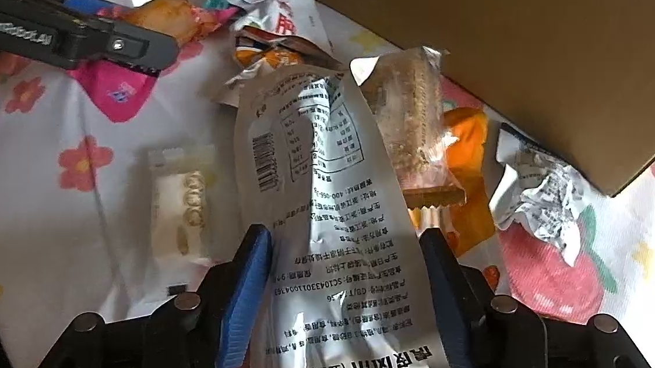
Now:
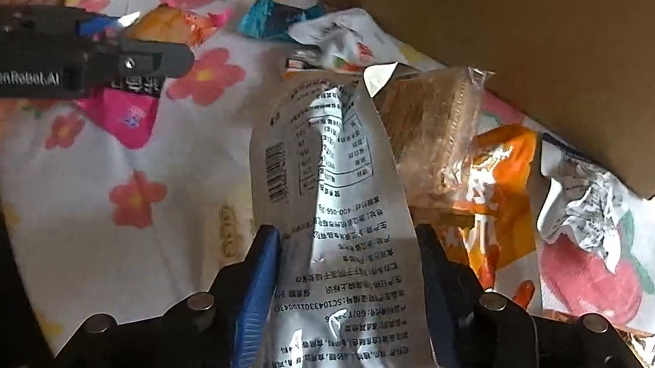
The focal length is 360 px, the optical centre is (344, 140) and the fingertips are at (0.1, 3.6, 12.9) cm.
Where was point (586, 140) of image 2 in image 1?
[548, 133]
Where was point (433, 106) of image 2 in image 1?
[396, 86]
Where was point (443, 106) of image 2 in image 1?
[406, 85]
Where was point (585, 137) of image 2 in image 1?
[547, 130]
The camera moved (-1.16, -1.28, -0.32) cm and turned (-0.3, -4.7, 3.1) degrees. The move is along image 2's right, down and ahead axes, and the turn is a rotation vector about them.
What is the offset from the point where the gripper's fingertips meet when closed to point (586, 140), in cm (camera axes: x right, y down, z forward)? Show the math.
Same point in image 1: (548, 133)
Lens distortion: too large to triangulate
Estimated depth ≈ 18.5 cm
Right of the camera ≈ 14.9 cm
Down from the camera ≈ 0.0 cm
From the fingertips = (right, down, depth) - fingertips = (14.9, 0.0, 18.5) - (0.1, 3.6, 12.9) = (14.8, -3.6, 5.6) cm
Would closing now pinch that exact spot? no
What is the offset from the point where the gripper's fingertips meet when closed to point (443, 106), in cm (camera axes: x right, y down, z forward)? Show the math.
Same point in image 1: (406, 85)
Lens distortion: small
With the camera's turn undone = (406, 85) rotated by (0.3, 4.7, -3.1) degrees = (434, 78)
Parallax in y = 78 - 106 = -28 px
Pixels from centre = 78 - 140 = -62 px
Depth = (focal length × move down - pixels from centre × move ahead) / parallax = (360 × (-1.28) - (-62) × (-0.32)) / (-28) = (-460.8 - 19.84) / (-28) = -480.64 / (-28) = 17.2 cm
Right of the camera ≈ 4.9 cm
Down from the camera ≈ -1.7 cm
From the fingertips = (right, down, depth) - fingertips = (4.9, -1.7, 17.2) - (0.1, 3.6, 12.9) = (4.8, -5.3, 4.3) cm
Would closing now pinch that exact spot? no
